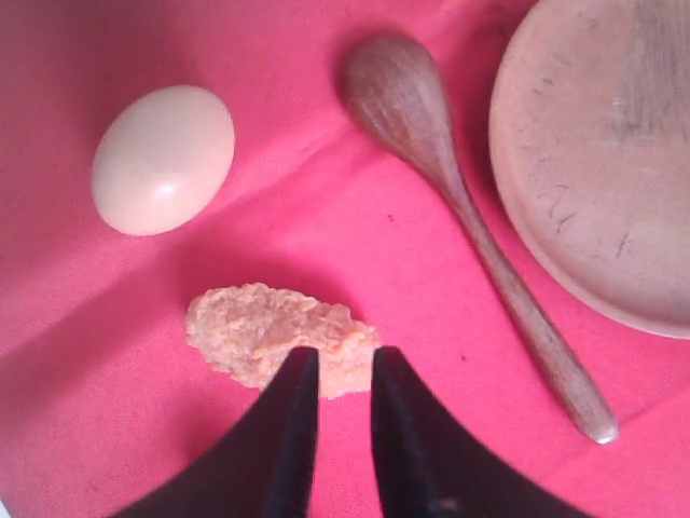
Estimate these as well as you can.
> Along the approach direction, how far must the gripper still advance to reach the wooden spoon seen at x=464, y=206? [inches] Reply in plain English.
The forward offset of the wooden spoon seen at x=464, y=206 from the gripper's fingertips along the gripper's axis is 3.8 inches.
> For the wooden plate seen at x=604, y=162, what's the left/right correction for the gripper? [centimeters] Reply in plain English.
I need to move sideways to line up with the wooden plate seen at x=604, y=162, and the move is 10.3 centimeters right.
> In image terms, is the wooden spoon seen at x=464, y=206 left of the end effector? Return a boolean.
false
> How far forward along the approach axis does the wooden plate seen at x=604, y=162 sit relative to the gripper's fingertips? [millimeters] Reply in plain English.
Counting only the direction the gripper points, the wooden plate seen at x=604, y=162 is ahead of the jaw tips by 101 millimeters.
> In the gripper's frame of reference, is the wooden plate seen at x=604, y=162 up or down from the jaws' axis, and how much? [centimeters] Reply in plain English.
The up/down move of the end effector in its own frame that lines it up with the wooden plate seen at x=604, y=162 is 2.7 centimeters up.
